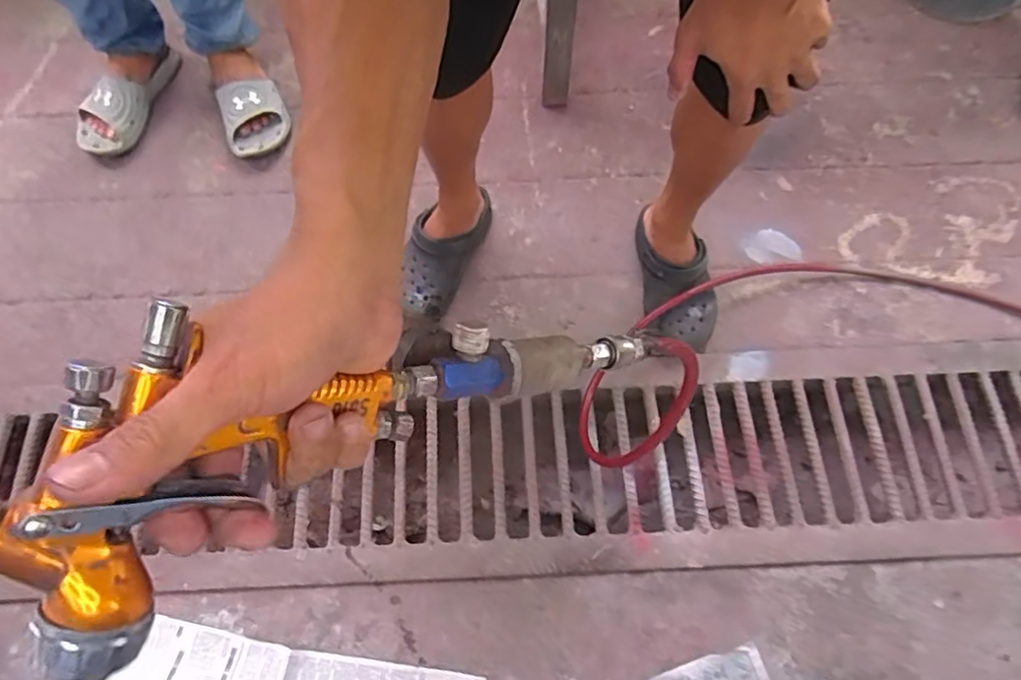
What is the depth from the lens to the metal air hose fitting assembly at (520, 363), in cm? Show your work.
Opposite edges: (398, 352), (642, 358)
True span parallel to the image plane ≈ 14.7 cm
Span in the image = √((642 - 398)² + (358 - 352)²) = 244 px
Focal length ≈ 610 px
Distance = focal length · true span / span in the image = 610 · 14.7 / 244 = 36.8 cm
